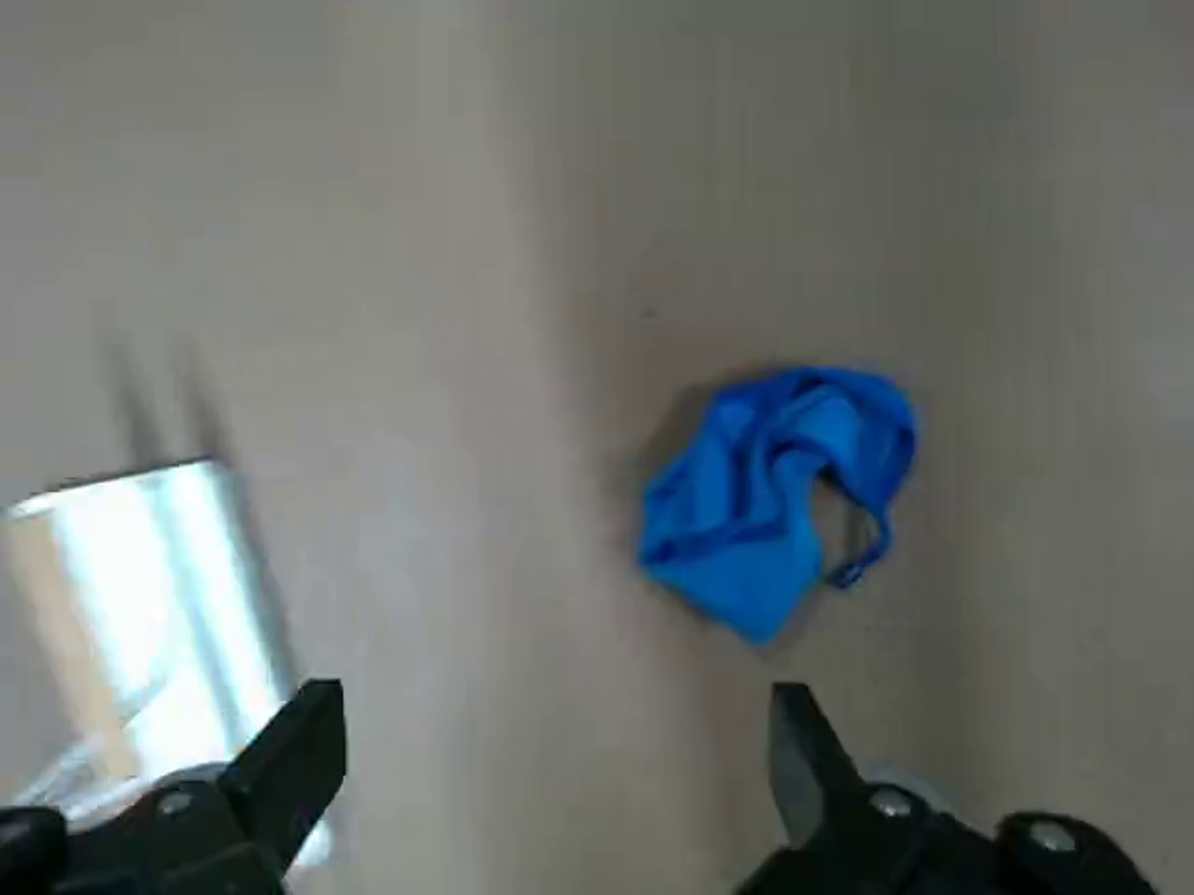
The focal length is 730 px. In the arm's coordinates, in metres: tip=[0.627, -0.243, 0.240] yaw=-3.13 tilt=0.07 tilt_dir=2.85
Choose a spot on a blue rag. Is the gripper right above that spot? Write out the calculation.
Blue rag: at (732, 541)
Going straight down, the gripper lands at: (564, 486)
Gap right in the picture ~ 0.085 m
Gap up in the picture ~ -0.024 m
Picture right, in the arm's axes = (cos(yaw), sin(yaw)) = (cos(-3.13), sin(-3.13)) = (-1.000, -0.012)
Picture up, in the arm's axes = (-sin(yaw), cos(yaw)) = (0.012, -1.000)
Move = gap right * picture right + gap up * picture up = 0.085 * (-1.000, -0.012) + (-0.024) * (0.012, -1.000) = (-0.085, 0.023) m
New position = tip + move = (0.627, -0.243) + (-0.085, 0.023) = (0.542, -0.220) m
Distance to move = sqrt((-0.085)**2 + 0.023**2) = 0.088 m
Lined up (within 0.02 m)? 0.088 >= 0.02, so no
